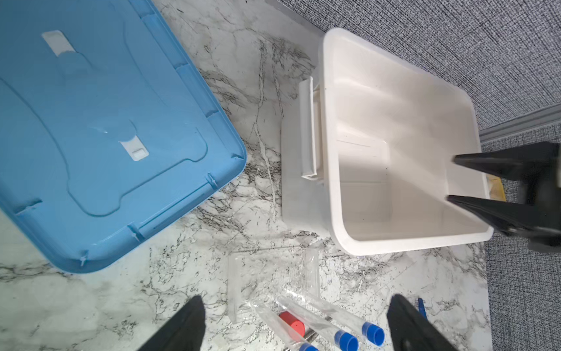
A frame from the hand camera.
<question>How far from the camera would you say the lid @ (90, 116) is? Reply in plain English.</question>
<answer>The depth of the lid @ (90, 116) is 28.2 centimetres.</answer>
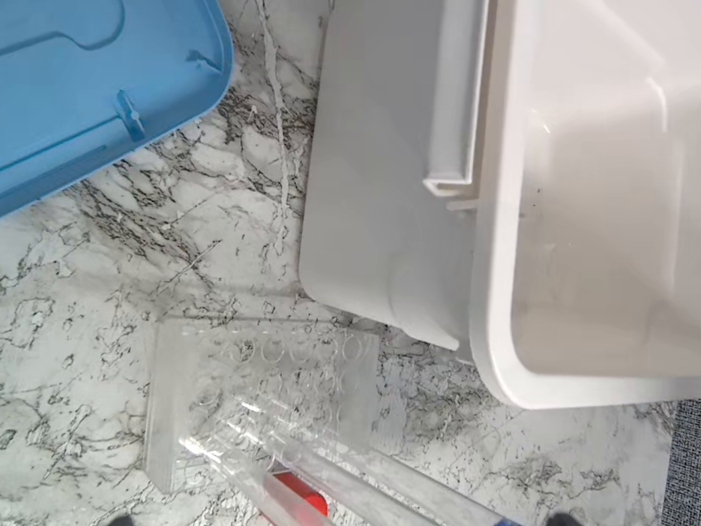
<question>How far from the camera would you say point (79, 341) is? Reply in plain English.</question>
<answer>The depth of point (79, 341) is 24.9 centimetres.</answer>
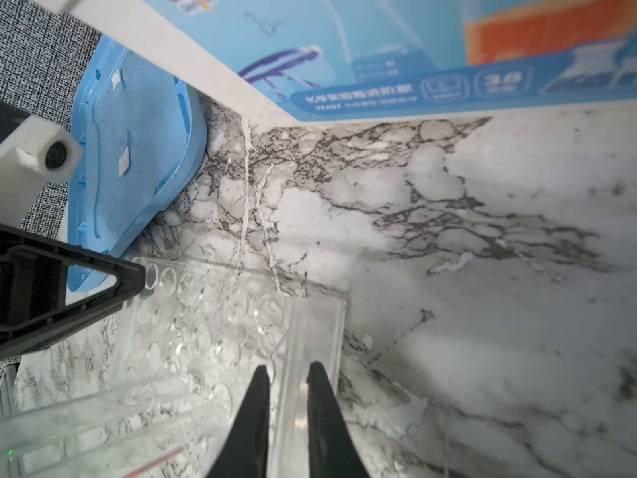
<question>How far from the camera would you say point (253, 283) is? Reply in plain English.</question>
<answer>The depth of point (253, 283) is 15.2 centimetres.</answer>
